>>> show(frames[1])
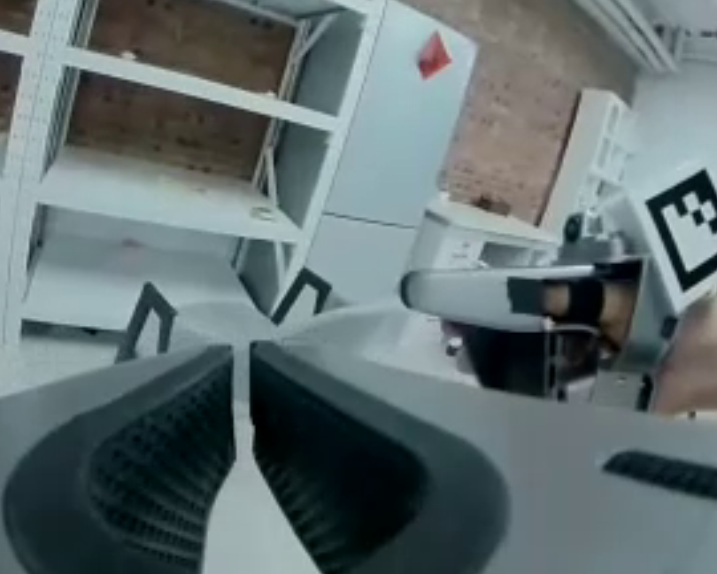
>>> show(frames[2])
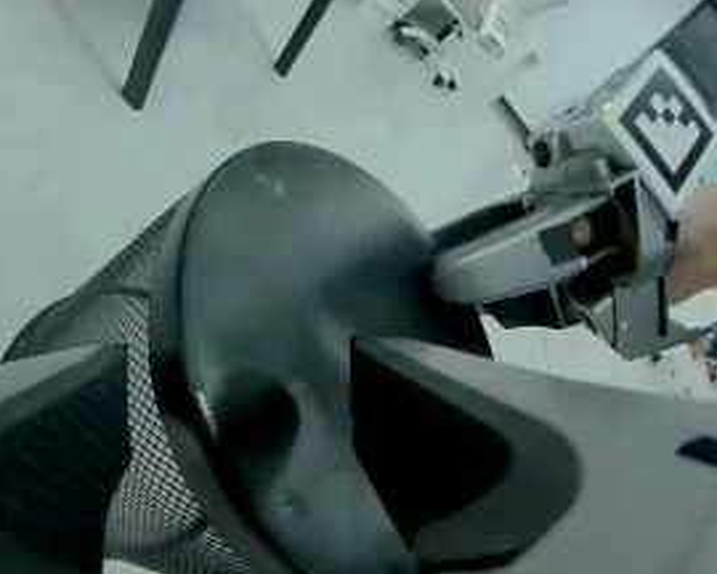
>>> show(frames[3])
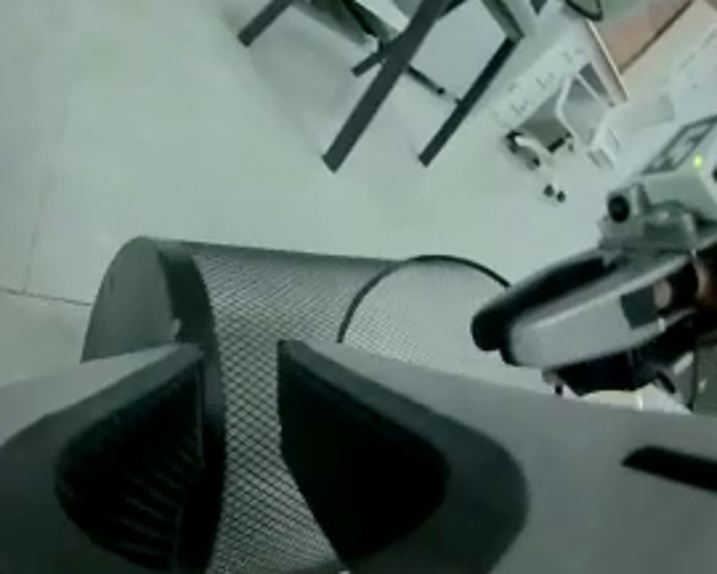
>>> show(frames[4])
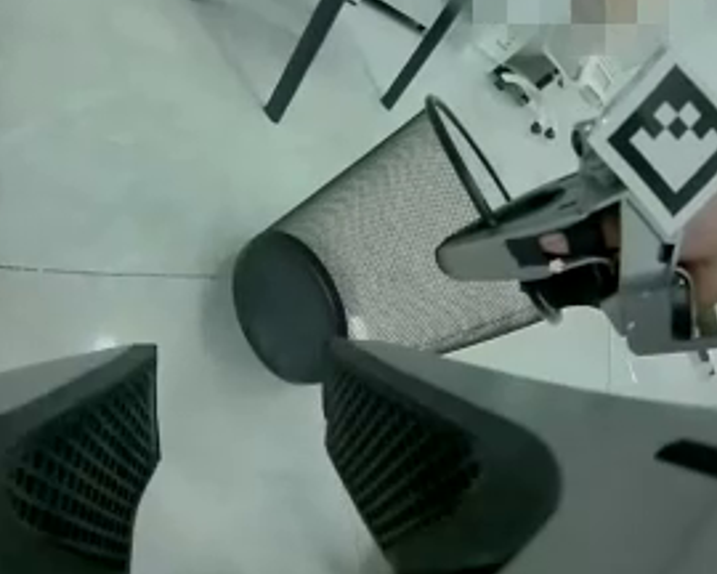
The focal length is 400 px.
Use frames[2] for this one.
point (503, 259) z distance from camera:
21 cm.
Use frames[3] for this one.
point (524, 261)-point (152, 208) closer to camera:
Point (152, 208).
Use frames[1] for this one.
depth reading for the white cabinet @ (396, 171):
160 cm.
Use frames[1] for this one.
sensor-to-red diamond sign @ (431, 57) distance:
143 cm.
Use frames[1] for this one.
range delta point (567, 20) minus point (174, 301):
135 cm.
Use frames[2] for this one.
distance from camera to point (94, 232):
33 cm.
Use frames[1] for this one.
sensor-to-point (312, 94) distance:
151 cm.
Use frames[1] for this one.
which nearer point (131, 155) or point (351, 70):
Point (351, 70).
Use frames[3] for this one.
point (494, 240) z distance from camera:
114 cm.
